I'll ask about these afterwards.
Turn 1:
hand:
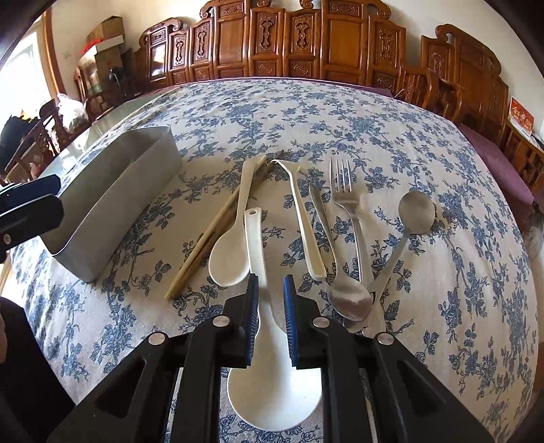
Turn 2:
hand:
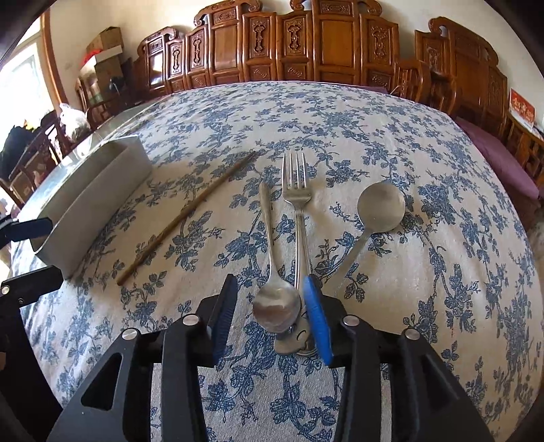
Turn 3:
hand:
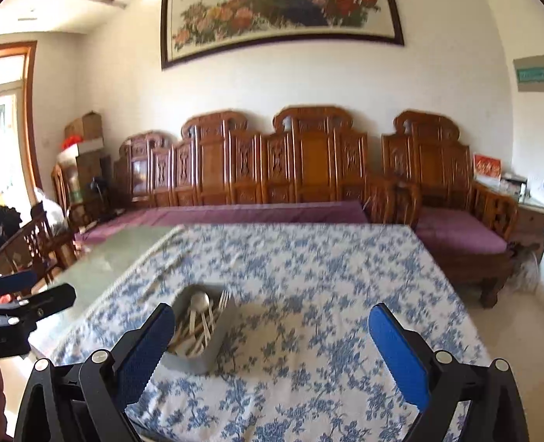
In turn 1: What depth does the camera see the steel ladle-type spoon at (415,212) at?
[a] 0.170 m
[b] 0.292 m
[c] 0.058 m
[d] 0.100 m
a
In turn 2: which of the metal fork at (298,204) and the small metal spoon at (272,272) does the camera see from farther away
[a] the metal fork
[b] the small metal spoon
a
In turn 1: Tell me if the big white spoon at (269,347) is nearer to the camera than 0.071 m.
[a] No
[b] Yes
a
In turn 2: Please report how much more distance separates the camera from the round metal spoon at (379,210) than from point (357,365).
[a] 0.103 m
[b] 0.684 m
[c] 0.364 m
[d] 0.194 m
a
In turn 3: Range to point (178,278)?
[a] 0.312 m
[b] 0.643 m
b
